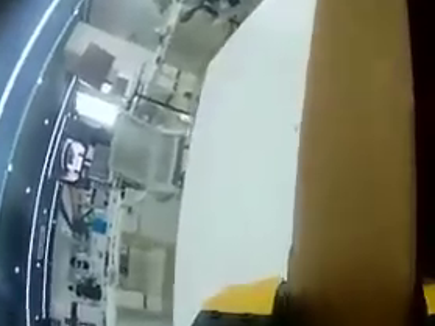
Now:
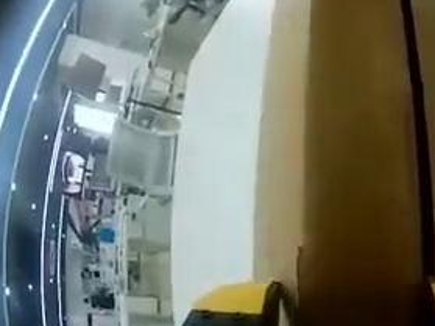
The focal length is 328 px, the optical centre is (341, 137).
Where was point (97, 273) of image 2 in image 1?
[85, 263]
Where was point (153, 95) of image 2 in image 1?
[158, 91]
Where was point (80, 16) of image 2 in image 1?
[91, 5]
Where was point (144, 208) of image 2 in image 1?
[141, 202]
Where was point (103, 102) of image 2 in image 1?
[109, 93]
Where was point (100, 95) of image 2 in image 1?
[106, 86]
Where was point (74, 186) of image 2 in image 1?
[72, 174]
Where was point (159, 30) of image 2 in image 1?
[170, 27]
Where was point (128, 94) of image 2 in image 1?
[134, 88]
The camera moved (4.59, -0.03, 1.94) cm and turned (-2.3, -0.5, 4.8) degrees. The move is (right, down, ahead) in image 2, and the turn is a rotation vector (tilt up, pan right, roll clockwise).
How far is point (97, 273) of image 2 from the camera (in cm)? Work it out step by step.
Match in image 1: (85, 263)
Lens distortion: too large to triangulate
Estimated depth: about 355.5 cm
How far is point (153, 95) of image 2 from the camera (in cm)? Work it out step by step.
Match in image 1: (158, 91)
Lens distortion: too large to triangulate
Estimated depth: about 338.3 cm
